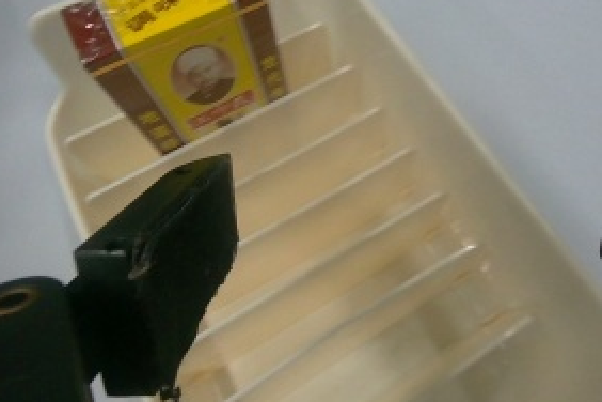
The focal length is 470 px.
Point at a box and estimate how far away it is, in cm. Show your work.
Pixel: (173, 39)
Endpoints: (103, 84), (269, 23)
Apparent span = sqrt((269 - 103)**2 + (84 - 23)**2) = 177 px
Physical span ~ 5.6 cm
Depth = focal length * physical span / apparent span = 470 * 5.6 / 177 = 14.9 cm
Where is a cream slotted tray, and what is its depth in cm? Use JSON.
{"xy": [413, 223], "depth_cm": 18.9}
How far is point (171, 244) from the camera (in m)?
0.069
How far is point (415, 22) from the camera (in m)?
0.308
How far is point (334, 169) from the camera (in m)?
0.199
